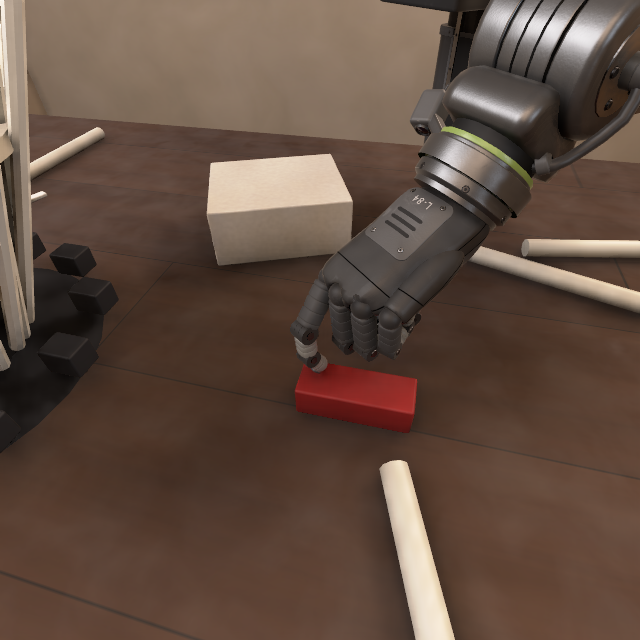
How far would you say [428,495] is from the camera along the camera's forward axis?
245 mm

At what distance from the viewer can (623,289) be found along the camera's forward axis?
1.168ft

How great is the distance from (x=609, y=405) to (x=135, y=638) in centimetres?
32.4

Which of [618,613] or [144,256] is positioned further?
[144,256]

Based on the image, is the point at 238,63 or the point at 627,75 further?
the point at 238,63

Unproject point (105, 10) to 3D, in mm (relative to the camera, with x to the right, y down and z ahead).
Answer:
(-1060, -1529, 2001)

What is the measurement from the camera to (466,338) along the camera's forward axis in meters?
0.339

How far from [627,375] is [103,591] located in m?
0.374

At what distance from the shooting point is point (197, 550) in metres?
0.224

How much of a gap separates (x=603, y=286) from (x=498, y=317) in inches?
3.90

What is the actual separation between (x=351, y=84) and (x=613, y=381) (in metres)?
2.023

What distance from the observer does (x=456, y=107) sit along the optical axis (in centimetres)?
20.6

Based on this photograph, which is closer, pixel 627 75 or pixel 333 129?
pixel 627 75

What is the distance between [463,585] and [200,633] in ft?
0.441

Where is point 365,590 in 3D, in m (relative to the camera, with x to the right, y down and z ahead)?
(0.024, 0.140, 0.210)

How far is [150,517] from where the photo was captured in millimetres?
237

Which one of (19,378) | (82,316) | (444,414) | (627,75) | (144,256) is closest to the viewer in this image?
(627,75)

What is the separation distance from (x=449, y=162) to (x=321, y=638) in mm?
241

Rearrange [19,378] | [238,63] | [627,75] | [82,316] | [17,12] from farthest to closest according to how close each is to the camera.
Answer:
[238,63]
[82,316]
[19,378]
[17,12]
[627,75]

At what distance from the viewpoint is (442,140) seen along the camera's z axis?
0.207 m

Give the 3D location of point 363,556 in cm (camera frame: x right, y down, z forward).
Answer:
(2.4, 12.9, 22.1)

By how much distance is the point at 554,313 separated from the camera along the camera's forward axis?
0.360 metres

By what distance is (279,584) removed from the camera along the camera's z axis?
21.2cm
